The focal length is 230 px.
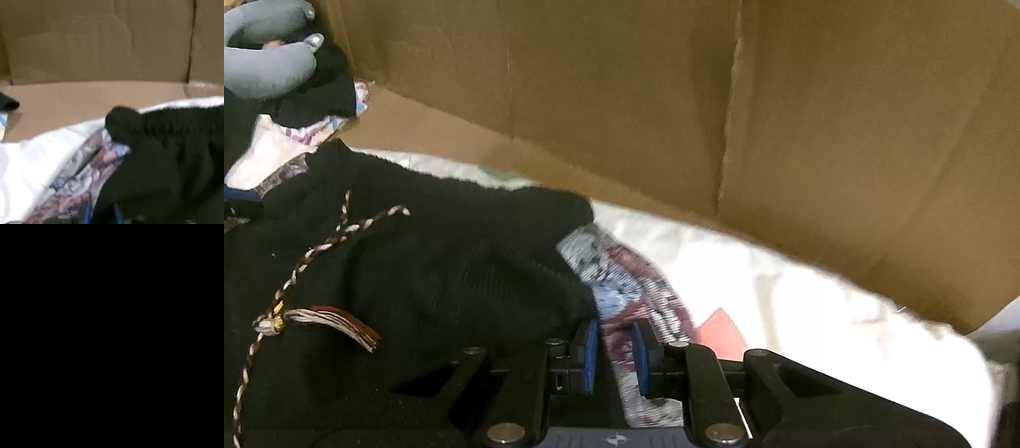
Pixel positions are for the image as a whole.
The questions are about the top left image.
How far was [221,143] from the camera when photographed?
18.1cm

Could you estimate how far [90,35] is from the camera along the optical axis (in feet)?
1.02

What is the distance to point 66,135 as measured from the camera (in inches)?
8.64

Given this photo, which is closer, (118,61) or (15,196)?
(15,196)

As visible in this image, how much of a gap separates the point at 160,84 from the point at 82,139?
184 millimetres

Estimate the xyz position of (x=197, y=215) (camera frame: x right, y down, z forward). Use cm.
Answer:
(5.9, 6.7, 13.2)

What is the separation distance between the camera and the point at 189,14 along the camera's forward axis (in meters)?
0.29

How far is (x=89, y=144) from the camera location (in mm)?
178

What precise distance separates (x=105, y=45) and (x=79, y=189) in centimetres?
23.1

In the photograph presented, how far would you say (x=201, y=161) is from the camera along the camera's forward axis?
169 mm

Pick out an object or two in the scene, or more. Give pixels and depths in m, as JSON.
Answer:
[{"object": "patterned cloth", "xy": [84, 171], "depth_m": 0.160}]

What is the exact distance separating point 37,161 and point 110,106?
5.56 inches

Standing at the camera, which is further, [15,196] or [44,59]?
[44,59]

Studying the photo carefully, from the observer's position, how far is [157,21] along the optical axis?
30.0 centimetres

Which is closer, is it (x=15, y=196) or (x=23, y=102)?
(x=15, y=196)

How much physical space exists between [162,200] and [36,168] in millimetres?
107

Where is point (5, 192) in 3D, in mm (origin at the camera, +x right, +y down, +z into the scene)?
(-84, 61, 155)

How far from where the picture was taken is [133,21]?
300 mm
